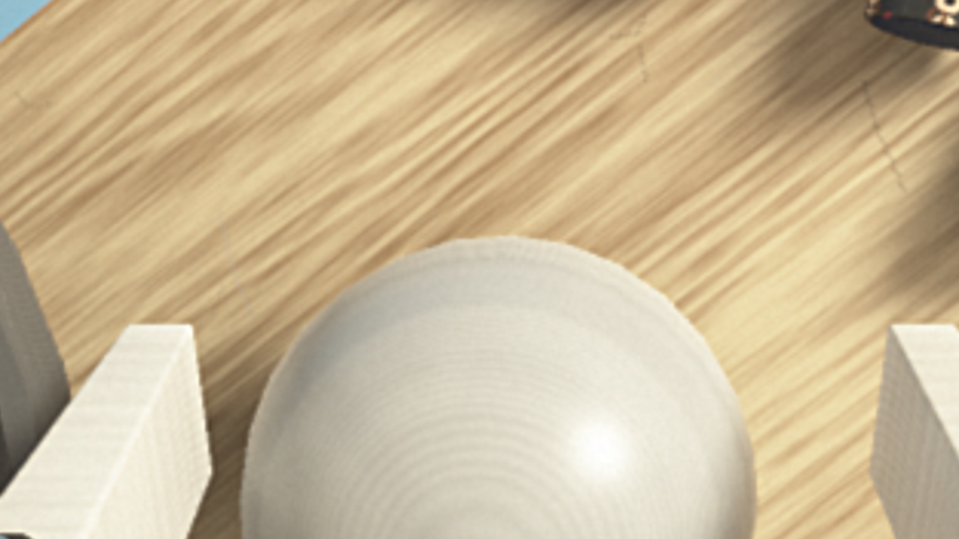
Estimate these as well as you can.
Question: gripper to point (117, 133): go left or go right?
Answer: left

Question: how far left or right do the fingers have to go to be in line with the ball
Report lengths in millimetres. Roughly is fine. Just the number. Use signs: + is right.
Answer: -4

Question: In the direction the gripper is pointing, how far off is point (117, 133), in millimetres? Roughly is fine. Just the number.
Answer: 51

